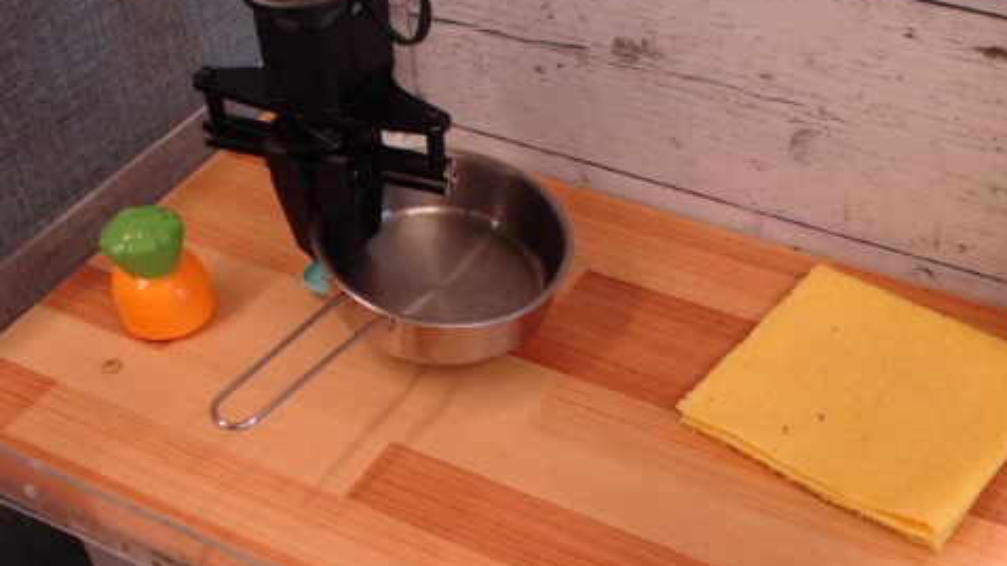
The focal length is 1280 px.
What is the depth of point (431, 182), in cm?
46.0
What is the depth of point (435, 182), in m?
0.46
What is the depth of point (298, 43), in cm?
43.4
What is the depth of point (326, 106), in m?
0.45
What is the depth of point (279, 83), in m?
0.45
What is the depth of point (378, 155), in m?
0.46
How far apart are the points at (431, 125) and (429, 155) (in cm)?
2.1
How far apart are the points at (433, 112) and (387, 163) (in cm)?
2.8
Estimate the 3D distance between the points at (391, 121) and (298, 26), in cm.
4.3
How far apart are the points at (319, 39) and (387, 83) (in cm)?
4.0
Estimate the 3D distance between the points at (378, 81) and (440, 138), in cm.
3.8
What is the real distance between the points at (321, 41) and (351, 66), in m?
0.02
